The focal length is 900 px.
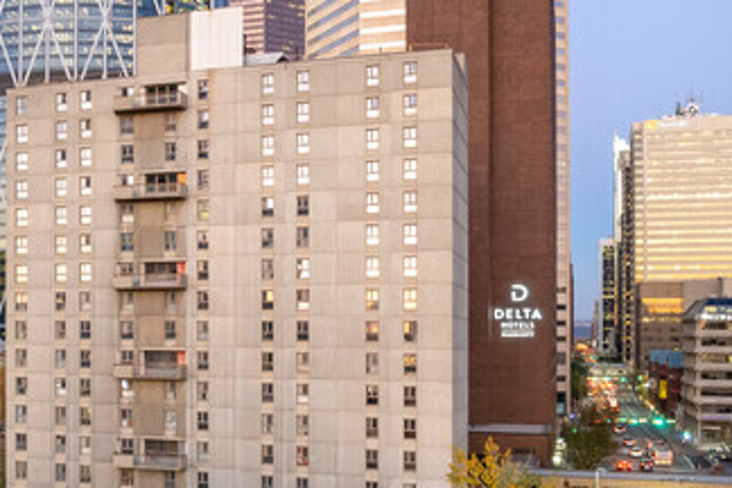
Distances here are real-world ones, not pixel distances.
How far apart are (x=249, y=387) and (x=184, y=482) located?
9.68 meters

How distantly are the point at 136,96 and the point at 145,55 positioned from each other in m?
4.13

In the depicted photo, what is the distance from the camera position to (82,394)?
73361 mm

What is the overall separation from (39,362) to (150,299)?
11.8 meters

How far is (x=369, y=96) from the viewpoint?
7200 centimetres

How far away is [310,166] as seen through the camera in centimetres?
7184

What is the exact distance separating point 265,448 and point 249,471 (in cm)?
225

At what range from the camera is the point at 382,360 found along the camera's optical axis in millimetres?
69326

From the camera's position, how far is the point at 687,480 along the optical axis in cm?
8123

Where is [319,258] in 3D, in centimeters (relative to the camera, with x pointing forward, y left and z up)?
(7097, 371, -117)

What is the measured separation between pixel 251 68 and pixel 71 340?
2722 cm

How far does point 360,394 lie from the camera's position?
69069 millimetres

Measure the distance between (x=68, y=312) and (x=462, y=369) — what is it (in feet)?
111

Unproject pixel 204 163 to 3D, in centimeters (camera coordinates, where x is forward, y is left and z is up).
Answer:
(7358, 1330, 659)

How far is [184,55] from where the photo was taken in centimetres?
7506

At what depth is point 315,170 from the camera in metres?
71.8

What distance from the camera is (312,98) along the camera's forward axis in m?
72.4

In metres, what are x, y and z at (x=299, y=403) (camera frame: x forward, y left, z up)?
(69.67, 5.23, -12.50)
